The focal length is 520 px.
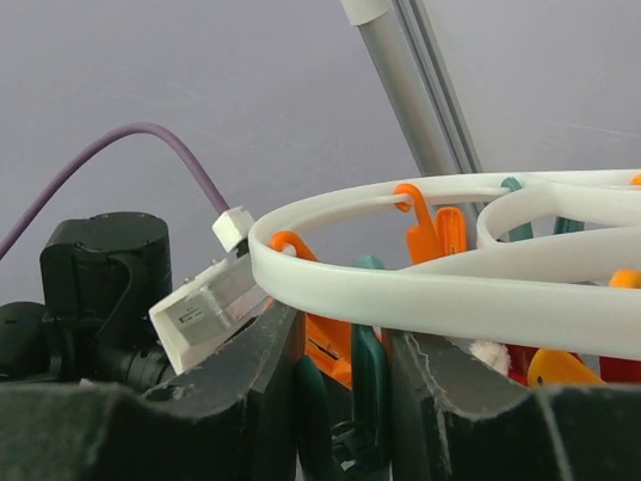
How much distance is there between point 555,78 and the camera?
0.60 m

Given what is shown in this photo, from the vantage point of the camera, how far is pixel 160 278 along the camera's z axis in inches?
12.50

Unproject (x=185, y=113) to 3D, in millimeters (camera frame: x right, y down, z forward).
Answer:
(-175, -166, 683)

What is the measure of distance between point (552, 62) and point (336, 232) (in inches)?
15.59

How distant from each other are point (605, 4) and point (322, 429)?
1.805 feet

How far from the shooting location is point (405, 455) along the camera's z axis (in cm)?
9.0

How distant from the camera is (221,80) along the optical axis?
0.69 metres

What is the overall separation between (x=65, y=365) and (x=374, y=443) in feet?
0.89

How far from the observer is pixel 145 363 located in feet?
1.05

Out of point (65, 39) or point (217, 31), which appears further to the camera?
point (217, 31)

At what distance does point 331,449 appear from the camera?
0.361ft

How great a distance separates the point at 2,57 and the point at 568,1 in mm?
625

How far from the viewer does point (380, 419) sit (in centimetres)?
11.4

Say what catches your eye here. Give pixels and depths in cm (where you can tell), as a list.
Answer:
- hanger [562, 306]
- teal clip [368, 365]: 11.5 cm

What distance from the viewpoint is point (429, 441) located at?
6.4 centimetres

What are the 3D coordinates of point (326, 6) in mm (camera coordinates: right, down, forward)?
(9, -322, 706)

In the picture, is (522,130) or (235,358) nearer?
(235,358)

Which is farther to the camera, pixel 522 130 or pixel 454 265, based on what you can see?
pixel 522 130
